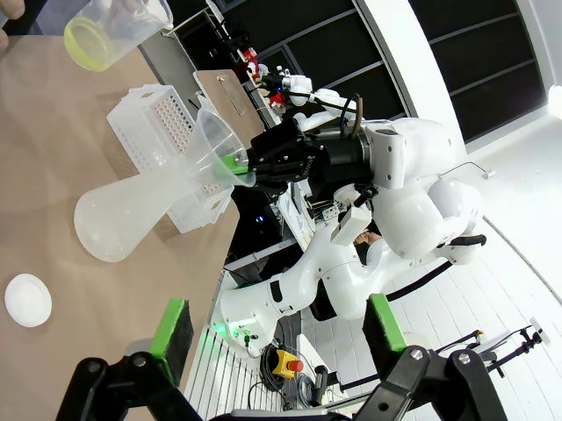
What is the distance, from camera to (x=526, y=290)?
205.3cm

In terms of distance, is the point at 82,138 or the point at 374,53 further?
the point at 374,53

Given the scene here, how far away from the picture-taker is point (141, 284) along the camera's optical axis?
427mm

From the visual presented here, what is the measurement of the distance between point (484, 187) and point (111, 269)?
4214 millimetres

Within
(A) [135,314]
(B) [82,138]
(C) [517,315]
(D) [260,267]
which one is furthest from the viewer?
(D) [260,267]

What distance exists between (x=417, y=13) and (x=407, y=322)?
383.4 centimetres

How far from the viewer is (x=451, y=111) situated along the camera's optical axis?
3950 mm

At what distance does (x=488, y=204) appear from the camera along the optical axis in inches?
125.04

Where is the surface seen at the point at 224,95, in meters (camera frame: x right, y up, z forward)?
(-0.354, 0.779, 1.919)

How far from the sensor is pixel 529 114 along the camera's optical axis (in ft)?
12.807

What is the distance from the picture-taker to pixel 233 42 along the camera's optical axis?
3498 millimetres

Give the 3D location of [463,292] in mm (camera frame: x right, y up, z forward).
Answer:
(1678, -694, 2522)

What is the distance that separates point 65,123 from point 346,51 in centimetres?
422.6

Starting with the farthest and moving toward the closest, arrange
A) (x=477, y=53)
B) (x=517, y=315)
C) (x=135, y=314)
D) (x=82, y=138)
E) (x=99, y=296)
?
(x=477, y=53)
(x=517, y=315)
(x=82, y=138)
(x=135, y=314)
(x=99, y=296)

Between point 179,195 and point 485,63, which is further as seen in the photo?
point 485,63

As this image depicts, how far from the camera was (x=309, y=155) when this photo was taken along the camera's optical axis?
36.7 cm

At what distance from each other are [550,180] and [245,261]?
3565mm

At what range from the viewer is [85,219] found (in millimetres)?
347

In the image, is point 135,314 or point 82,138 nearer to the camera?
point 135,314

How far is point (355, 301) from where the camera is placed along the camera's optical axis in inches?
27.11

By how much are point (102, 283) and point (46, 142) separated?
0.686ft

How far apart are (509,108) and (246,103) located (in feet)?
14.118

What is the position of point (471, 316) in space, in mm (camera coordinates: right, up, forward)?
(1628, -848, 2278)
